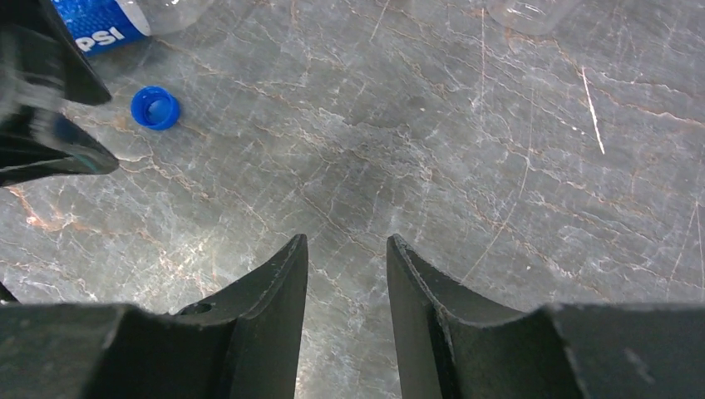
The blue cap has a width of 3.4cm.
